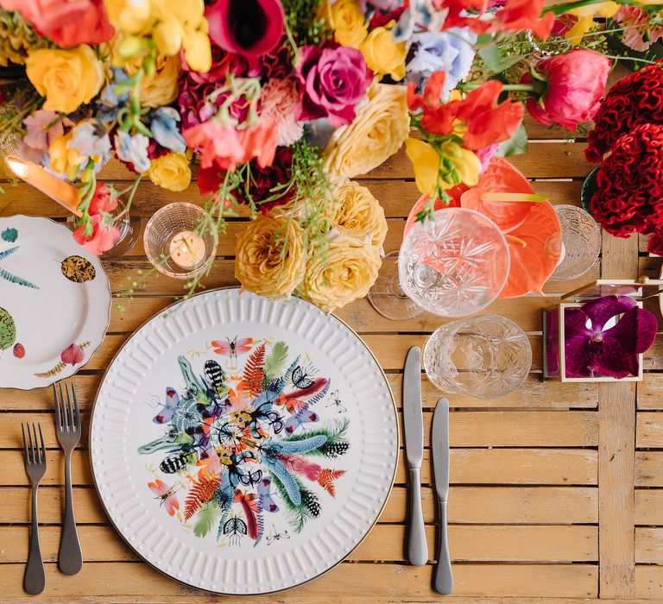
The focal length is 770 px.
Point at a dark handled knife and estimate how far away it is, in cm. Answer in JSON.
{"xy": [413, 453], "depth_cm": 81.1}
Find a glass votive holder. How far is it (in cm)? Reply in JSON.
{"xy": [179, 241], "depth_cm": 77.1}
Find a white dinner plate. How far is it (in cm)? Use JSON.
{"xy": [243, 442], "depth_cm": 81.6}
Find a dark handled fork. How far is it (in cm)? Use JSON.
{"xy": [68, 445], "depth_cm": 80.9}
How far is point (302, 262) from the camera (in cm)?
63.0
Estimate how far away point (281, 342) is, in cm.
81.3
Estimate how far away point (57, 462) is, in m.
0.819
